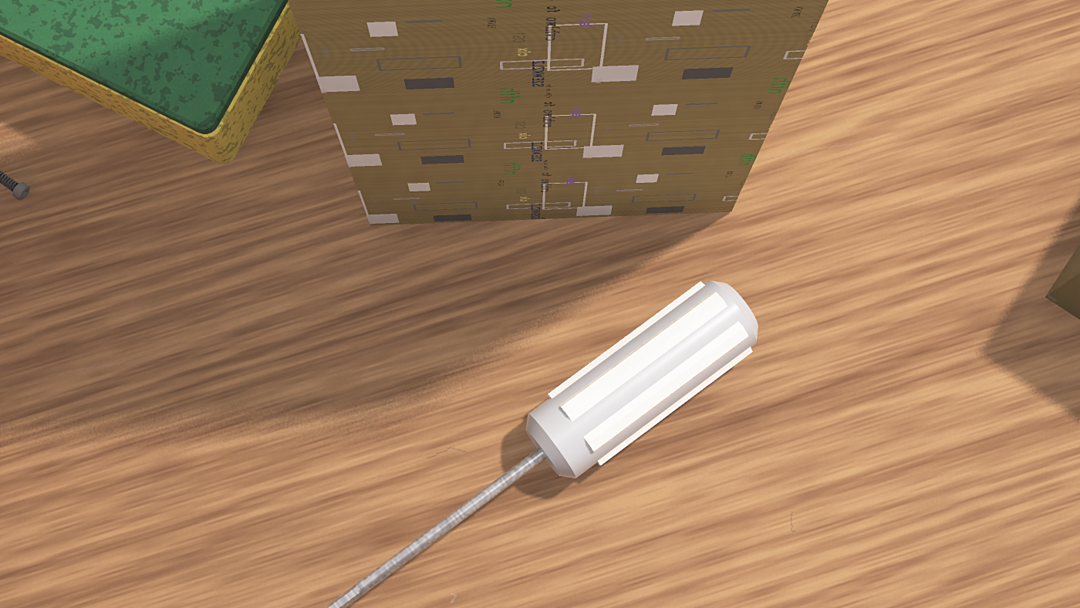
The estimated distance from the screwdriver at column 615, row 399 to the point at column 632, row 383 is 6 mm.
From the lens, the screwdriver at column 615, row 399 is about 450 mm away.
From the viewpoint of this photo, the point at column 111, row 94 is 463 mm away.
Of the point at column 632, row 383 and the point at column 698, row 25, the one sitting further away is the point at column 632, row 383.
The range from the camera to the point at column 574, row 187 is 449 mm.
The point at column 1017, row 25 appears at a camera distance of 493 mm.
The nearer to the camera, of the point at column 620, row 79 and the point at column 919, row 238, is the point at column 620, row 79.
